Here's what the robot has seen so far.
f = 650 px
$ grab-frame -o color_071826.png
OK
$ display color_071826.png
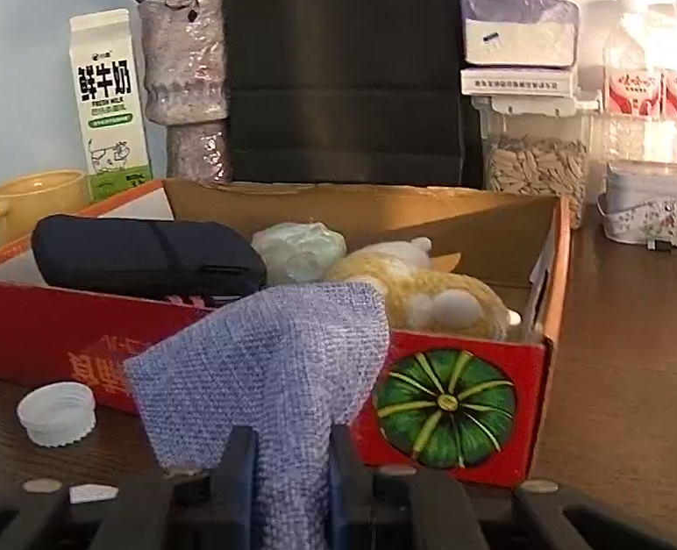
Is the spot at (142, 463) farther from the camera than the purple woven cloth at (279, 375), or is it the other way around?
The spot at (142, 463).
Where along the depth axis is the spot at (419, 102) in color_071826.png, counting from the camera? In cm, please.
61 cm.
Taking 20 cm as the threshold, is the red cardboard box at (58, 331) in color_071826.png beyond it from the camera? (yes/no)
Yes.
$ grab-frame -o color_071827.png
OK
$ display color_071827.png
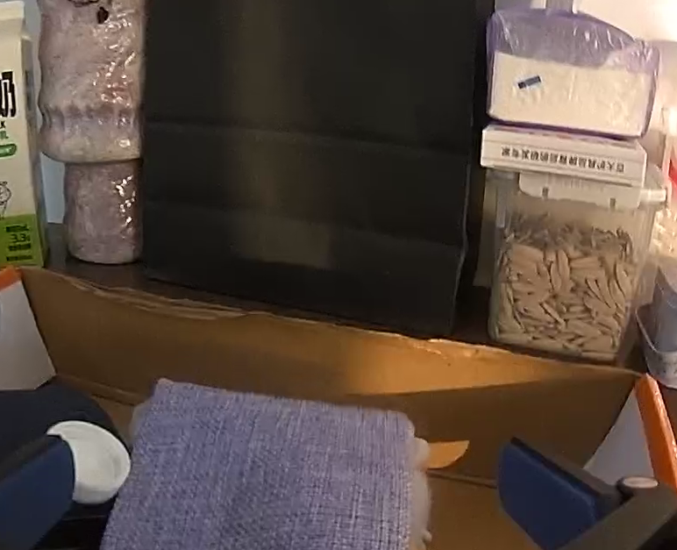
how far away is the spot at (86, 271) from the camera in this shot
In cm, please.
53 cm.
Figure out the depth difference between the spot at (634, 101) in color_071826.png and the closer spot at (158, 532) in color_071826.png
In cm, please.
51 cm.
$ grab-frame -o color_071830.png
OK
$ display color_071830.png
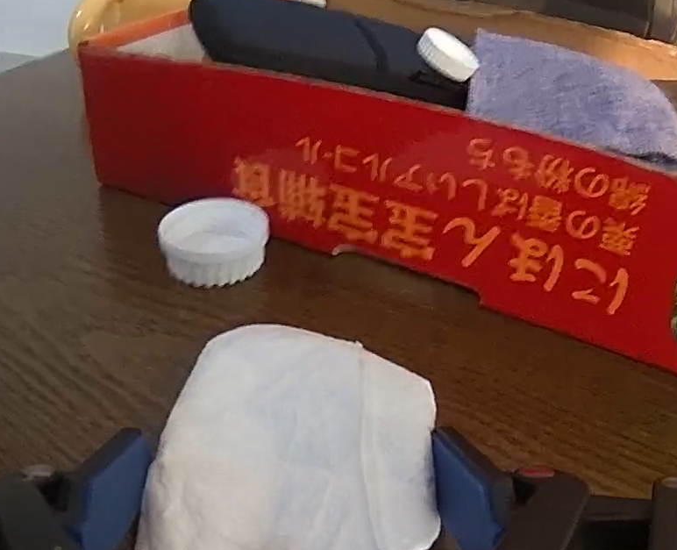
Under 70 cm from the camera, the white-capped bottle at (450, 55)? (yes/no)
Yes.
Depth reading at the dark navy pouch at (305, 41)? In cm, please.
25 cm.
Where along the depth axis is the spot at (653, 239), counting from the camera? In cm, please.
19 cm.
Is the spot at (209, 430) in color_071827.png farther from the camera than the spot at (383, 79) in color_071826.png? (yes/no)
No.
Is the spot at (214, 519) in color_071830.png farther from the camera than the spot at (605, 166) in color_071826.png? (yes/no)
No.
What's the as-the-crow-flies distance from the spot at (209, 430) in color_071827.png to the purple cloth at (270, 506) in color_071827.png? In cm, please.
4 cm.
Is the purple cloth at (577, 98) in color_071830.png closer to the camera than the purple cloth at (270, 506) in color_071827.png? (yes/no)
No.
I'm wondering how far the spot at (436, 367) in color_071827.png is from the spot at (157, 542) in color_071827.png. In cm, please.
15 cm.
